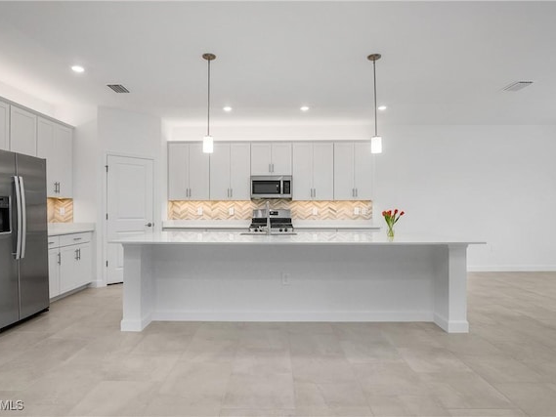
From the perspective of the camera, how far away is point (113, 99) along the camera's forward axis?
15.1ft

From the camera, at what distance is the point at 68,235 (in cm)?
429

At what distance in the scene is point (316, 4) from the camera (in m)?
2.52

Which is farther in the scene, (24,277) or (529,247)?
(529,247)

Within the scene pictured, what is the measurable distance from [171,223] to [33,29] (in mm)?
3634

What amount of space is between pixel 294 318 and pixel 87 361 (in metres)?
1.91

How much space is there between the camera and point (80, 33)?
286 centimetres

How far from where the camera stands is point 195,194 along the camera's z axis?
5981 millimetres

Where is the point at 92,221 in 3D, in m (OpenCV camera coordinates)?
(-2.85, 0.19, 4.89)

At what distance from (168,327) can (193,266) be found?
2.12 feet

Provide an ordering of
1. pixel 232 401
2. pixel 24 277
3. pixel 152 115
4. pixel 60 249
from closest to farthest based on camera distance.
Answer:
pixel 232 401 → pixel 24 277 → pixel 60 249 → pixel 152 115

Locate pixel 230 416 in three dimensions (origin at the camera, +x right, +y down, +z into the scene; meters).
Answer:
(-0.28, 1.19, 1.85)

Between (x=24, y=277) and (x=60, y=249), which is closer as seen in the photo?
(x=24, y=277)

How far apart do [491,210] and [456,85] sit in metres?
3.18

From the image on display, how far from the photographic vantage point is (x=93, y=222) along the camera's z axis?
16.0 feet

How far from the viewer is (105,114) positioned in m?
4.97

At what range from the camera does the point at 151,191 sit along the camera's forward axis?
5497mm

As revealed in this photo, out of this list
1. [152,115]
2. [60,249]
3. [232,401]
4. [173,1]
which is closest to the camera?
[232,401]

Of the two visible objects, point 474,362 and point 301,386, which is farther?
point 474,362

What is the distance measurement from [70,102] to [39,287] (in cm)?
284

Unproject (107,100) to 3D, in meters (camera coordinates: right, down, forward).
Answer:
(-2.48, -1.58, 4.65)

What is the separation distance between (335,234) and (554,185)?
5.50 m

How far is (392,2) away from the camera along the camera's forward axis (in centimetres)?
251
